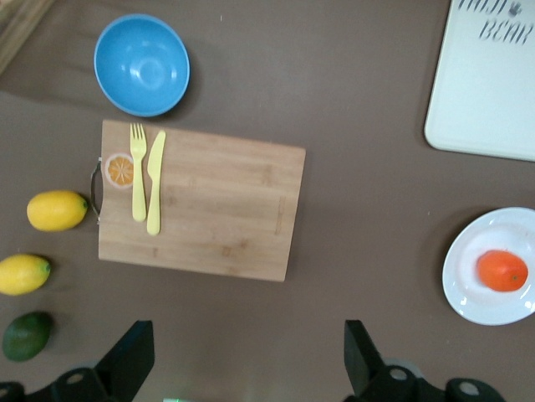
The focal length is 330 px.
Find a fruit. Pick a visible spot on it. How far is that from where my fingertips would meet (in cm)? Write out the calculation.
Where the fingertips would meet: pixel (249, 327), depth ≈ 16.4 cm
Fruit: pixel (25, 272), depth ≈ 51.7 cm
Forward = object depth − fingertip depth = 51.7 − 16.4 = 35.3 cm
Right of the fingertips ≈ -38.4 cm
Down from the fingertips ≈ 4.7 cm
Distance = √(forward² + right² + down²) = √(35.3² + (-38.4)² + 4.7²) = 52.4 cm
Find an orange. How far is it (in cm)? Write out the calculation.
Location: (502, 270)
Edges: (502, 250), (502, 291)
Span in the image = 291 − 250 = 41 px
Physical span ≈ 6.9 cm
Distance from the camera = focal length × physical span ÷ span in the image = 330 × 6.9 ÷ 41 = 55.5 cm
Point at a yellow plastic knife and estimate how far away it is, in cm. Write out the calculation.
Location: (156, 151)
Edges: (151, 234), (157, 135)
Span in the image = √((157 − 151)² + (234 − 135)²) = 99 px
Physical span ≈ 16.6 cm
Distance from the camera = focal length × physical span ÷ span in the image = 330 × 16.6 ÷ 99 = 55.3 cm
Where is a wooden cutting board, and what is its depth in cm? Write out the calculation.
Location: (231, 188)
Edges: (103, 188), (294, 217)
Span in the image = √((294 − 103)² + (217 − 188)²) = 193 px
Physical span ≈ 32.3 cm
Distance from the camera = focal length × physical span ÷ span in the image = 330 × 32.3 ÷ 193 = 55.2 cm
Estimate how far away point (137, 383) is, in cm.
13.1
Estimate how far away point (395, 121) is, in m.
0.539
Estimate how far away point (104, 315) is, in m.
0.596
